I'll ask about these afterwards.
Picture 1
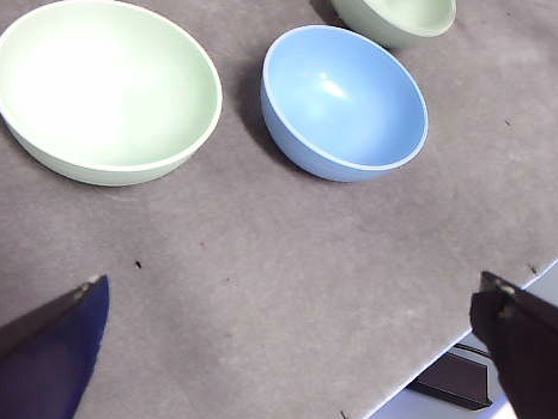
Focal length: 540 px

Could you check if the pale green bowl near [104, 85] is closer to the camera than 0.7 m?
Yes.
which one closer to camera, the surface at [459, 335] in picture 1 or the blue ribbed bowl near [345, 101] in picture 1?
surface at [459, 335] in picture 1
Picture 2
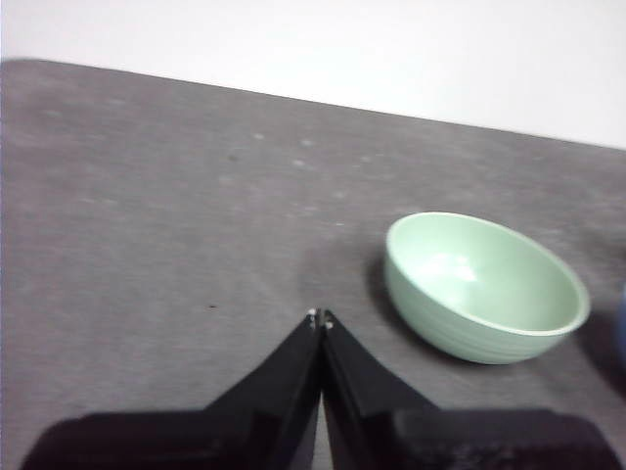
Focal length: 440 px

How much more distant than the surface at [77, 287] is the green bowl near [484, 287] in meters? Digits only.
0.067
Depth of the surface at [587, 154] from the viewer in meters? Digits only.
0.841
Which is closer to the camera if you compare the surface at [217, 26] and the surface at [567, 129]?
surface at [217, 26]
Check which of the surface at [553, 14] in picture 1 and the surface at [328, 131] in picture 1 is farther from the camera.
surface at [553, 14] in picture 1
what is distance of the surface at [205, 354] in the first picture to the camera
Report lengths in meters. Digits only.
0.340
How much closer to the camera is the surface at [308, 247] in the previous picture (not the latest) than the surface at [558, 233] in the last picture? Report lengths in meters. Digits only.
0.119
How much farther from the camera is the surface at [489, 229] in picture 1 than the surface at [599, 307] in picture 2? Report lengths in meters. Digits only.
0.068
